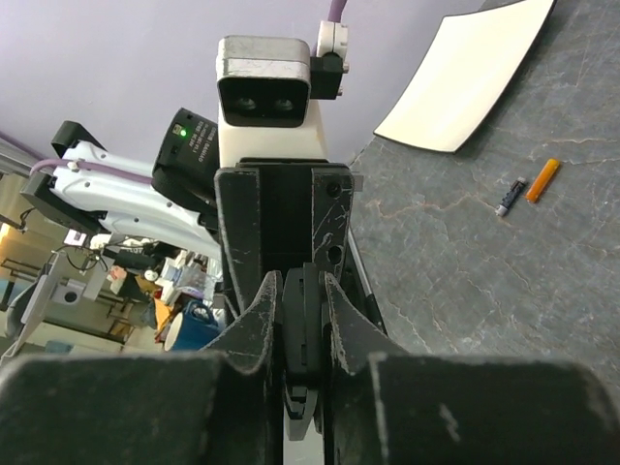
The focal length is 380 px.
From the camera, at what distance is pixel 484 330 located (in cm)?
34.6

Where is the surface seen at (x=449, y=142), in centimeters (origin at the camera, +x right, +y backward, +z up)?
(17.5, -47.0, 11.2)

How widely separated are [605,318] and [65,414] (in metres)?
0.340

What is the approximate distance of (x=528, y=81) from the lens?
42.5 centimetres

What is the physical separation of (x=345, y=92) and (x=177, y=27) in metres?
0.296

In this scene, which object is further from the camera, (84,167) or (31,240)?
(31,240)

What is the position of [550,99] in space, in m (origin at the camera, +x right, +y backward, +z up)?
(0.253, -0.391, 0.140)

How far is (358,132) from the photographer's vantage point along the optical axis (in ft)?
2.382

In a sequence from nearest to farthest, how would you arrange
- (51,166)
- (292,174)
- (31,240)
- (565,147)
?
(292,174), (565,147), (51,166), (31,240)

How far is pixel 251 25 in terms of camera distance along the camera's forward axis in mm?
604

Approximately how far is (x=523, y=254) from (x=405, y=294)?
0.470ft

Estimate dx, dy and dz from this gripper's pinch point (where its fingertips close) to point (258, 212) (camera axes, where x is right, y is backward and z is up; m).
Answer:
(-0.022, -0.037, 0.028)

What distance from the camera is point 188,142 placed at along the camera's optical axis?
26.2cm

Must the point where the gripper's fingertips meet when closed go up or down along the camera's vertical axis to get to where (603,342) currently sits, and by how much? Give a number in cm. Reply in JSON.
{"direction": "down", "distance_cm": 6.0}

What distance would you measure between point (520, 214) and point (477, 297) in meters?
0.091

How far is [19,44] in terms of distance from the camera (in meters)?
0.587

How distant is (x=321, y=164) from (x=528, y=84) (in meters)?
0.354

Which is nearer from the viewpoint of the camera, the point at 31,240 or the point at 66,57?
the point at 66,57

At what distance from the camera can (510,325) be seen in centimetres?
32.9

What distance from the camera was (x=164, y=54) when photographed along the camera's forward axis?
0.618 m

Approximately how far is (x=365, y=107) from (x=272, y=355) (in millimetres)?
680

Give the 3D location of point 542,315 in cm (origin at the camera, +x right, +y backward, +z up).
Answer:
(19.3, -30.9, -6.8)

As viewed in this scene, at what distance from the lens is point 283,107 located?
185mm

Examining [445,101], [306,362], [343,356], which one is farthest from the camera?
[445,101]

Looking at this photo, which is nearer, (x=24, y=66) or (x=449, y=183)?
(x=449, y=183)

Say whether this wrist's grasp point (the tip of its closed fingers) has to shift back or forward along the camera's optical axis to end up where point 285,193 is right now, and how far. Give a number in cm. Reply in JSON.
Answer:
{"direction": "forward", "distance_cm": 4.8}

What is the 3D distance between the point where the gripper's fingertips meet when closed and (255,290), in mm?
42
